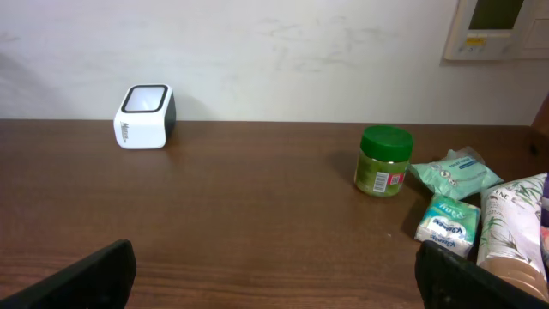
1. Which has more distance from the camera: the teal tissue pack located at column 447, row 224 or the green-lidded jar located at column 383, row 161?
The green-lidded jar
